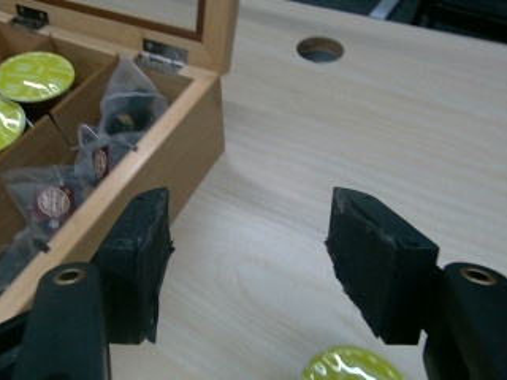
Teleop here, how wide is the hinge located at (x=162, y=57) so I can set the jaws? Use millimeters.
18 mm
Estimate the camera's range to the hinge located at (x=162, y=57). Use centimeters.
24.5 cm
